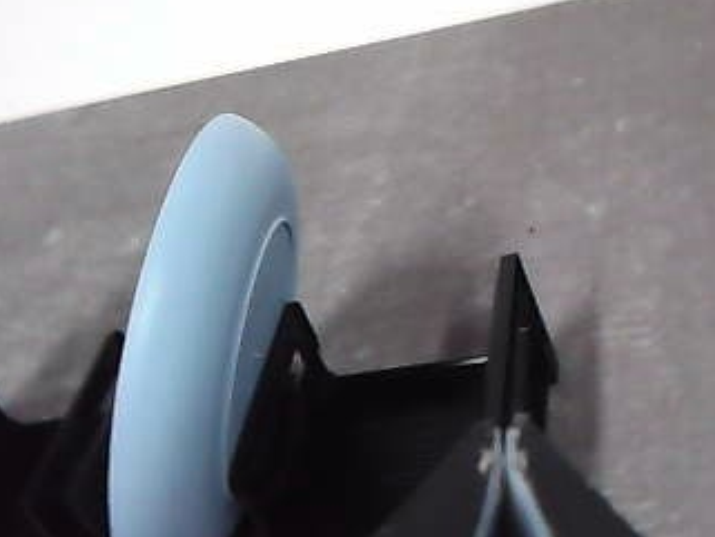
Could you check which is nearer to the camera, the blue plate near (199, 348) or the surface at (110, 103)?
the blue plate near (199, 348)
How far away from the viewer does the surface at (257, 235) sit?
39.3 centimeters
Pick the nearer of the surface at (426, 357) and the surface at (635, 391).
the surface at (635, 391)
Please compute the straight-line distance between the blue plate near (199, 348) and the surface at (266, 417).
9.5 centimeters
Find the distance between the surface at (426, 357) and the surface at (257, 235).
17.3 centimeters
